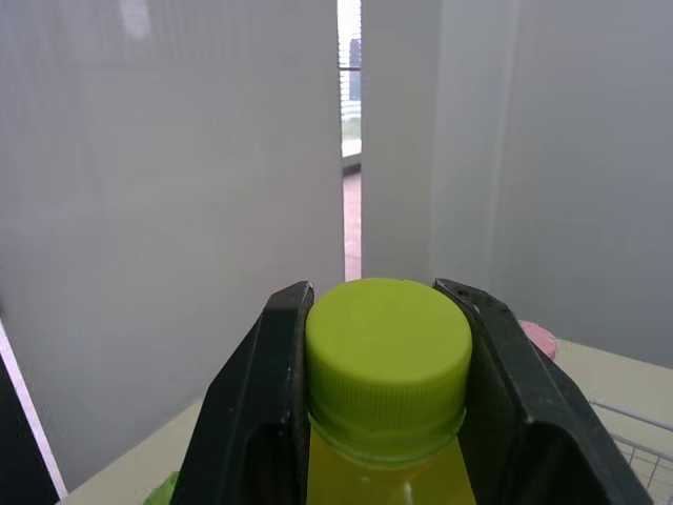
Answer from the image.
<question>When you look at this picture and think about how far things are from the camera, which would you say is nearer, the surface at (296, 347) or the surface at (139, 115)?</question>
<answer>surface at (296, 347)</answer>
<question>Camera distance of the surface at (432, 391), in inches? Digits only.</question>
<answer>2.6</answer>
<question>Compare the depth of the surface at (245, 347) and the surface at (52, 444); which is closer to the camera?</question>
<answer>surface at (245, 347)</answer>
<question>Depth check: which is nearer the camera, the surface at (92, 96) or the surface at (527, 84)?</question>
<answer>surface at (92, 96)</answer>
